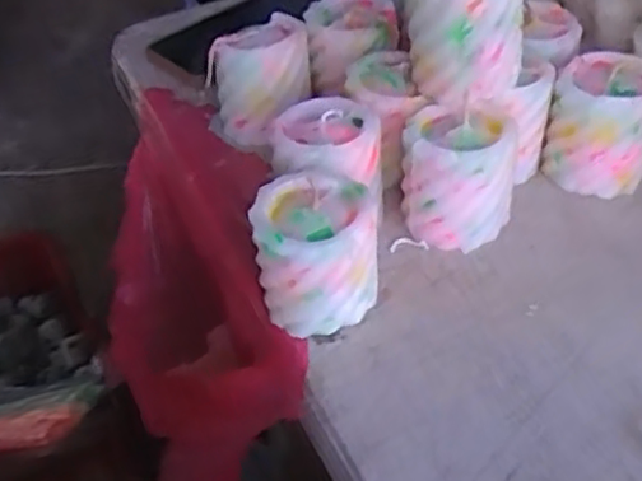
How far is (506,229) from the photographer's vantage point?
0.535m

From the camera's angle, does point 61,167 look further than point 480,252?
Yes

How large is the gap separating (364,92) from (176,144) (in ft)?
0.611

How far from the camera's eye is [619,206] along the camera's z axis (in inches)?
21.86

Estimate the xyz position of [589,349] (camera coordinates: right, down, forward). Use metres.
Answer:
(0.147, 0.060, 0.459)

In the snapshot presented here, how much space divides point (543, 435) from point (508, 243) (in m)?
0.143

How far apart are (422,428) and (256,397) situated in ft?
0.401

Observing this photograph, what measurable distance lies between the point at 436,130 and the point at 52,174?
60.41 inches

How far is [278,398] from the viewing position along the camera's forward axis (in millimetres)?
489

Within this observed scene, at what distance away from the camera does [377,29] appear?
59.9 centimetres

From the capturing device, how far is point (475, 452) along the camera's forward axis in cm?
41.8

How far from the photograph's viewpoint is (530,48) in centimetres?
56.5

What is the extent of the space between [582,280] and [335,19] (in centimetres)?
25.8

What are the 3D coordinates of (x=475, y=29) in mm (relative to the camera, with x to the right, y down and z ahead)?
(90, -123, 490)

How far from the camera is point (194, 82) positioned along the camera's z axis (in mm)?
680

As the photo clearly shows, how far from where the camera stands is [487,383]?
1.474 feet

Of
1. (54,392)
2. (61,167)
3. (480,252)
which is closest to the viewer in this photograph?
(480,252)

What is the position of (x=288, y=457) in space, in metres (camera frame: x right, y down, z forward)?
(-0.040, 0.267, 1.019)

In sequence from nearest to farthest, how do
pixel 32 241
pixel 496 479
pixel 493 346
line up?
1. pixel 496 479
2. pixel 493 346
3. pixel 32 241

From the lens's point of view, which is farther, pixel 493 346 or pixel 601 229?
pixel 601 229

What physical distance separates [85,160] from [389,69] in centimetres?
145.1

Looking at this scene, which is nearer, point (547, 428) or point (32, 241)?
point (547, 428)

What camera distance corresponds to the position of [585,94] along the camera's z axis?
537 millimetres
